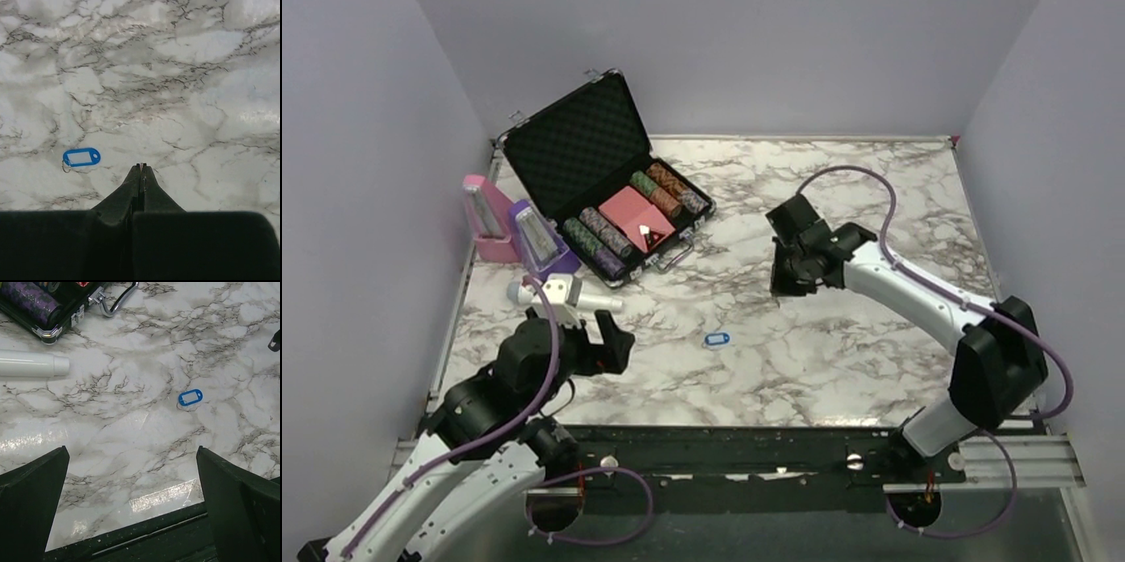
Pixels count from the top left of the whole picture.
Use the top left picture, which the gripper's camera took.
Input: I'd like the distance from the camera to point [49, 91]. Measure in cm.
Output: 26 centimeters, roughly.
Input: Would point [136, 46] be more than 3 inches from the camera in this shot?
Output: yes
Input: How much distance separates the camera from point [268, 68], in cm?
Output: It's roughly 19 centimeters from the lens.
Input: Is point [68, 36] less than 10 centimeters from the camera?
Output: no
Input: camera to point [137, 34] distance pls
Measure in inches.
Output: Around 8 inches.
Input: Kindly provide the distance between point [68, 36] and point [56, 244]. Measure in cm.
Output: I'd say 24 centimeters.
